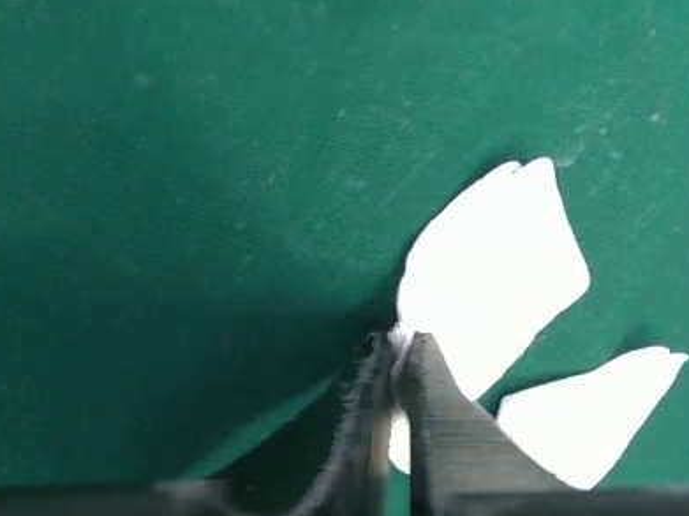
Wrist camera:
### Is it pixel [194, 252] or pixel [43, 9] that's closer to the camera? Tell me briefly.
Pixel [43, 9].

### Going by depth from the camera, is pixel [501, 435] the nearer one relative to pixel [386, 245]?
Yes

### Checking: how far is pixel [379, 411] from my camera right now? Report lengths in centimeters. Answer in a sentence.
I'd estimate 10.0cm.

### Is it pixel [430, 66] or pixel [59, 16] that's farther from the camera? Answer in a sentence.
It would be pixel [430, 66].

